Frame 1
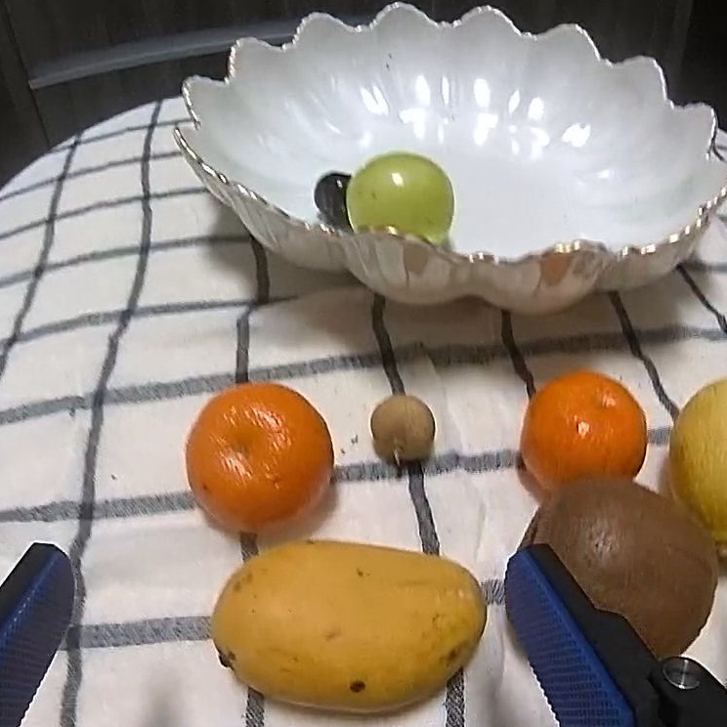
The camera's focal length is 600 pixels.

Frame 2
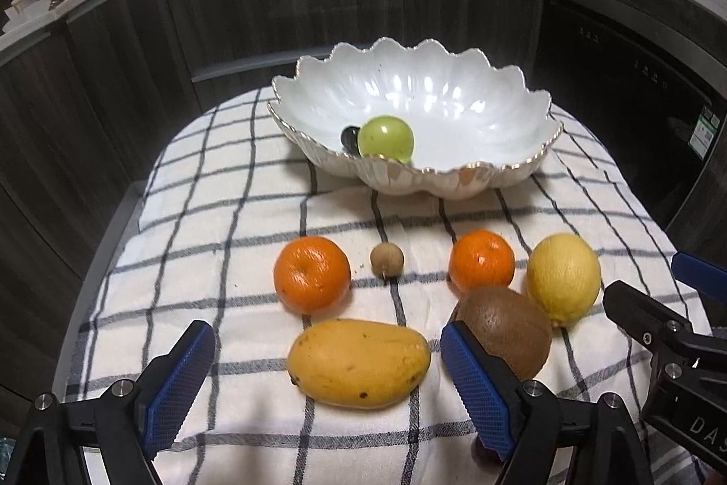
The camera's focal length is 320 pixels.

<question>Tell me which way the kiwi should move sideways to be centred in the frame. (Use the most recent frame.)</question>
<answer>Left</answer>
